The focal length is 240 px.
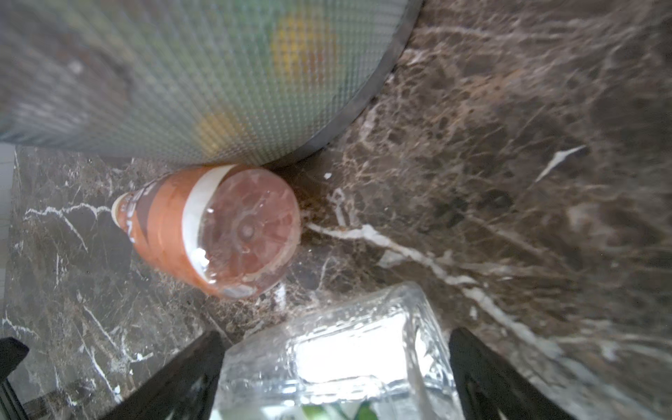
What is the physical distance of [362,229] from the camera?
12.7cm

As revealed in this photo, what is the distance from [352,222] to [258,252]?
5.1 cm

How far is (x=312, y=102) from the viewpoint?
0.102m

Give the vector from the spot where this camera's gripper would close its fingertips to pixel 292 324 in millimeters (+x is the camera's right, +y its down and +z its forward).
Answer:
(-26, 17, 50)

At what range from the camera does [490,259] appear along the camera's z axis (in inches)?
3.99

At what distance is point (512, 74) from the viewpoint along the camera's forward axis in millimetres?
99

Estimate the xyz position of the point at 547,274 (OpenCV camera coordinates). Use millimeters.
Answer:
(84, 25, 93)

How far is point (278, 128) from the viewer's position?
10.8cm

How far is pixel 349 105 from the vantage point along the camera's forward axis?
0.383 ft

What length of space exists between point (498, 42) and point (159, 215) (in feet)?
0.536

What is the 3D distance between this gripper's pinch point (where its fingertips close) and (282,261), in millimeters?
44

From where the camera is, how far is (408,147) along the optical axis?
0.117 meters

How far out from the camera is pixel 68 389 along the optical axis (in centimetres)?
28.9

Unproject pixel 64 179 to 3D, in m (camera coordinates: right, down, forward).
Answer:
(-0.349, -0.035, 0.302)

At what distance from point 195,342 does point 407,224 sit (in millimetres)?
100

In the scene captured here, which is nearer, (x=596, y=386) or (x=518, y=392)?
(x=518, y=392)

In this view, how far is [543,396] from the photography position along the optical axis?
2.42 inches

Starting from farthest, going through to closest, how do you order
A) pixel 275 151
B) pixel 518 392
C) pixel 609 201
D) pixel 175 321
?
pixel 175 321 > pixel 275 151 > pixel 609 201 > pixel 518 392

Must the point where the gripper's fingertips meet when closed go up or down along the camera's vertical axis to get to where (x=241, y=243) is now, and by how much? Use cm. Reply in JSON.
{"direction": "up", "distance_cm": 3.6}

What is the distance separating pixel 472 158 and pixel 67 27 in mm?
128

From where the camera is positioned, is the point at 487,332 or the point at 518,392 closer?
the point at 518,392

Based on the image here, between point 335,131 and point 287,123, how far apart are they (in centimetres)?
3.0

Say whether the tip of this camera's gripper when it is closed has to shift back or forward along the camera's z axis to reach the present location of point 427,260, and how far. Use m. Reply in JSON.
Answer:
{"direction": "forward", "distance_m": 0.018}

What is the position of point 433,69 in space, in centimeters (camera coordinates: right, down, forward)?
(4.7, -6.2, 11.2)

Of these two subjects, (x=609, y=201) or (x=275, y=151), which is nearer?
(x=609, y=201)

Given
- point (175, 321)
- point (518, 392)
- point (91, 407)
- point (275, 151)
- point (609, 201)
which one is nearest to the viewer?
point (518, 392)

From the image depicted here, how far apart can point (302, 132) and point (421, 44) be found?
71 millimetres
